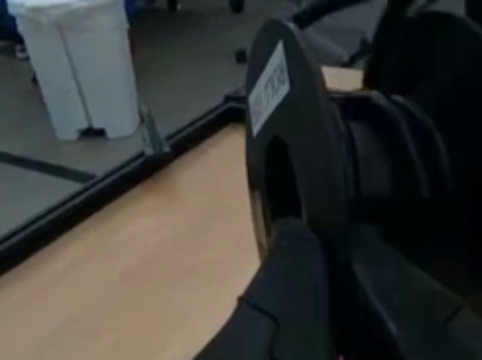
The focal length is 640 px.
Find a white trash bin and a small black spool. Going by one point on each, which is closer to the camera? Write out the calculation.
White trash bin: pixel (69, 14), depth ≈ 238.7 cm
Small black spool: pixel (410, 154), depth ≈ 12.9 cm
Depths: 12.9 < 238.7
Closer: small black spool
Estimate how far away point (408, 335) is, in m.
0.069
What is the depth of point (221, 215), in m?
0.537
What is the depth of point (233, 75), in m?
3.192
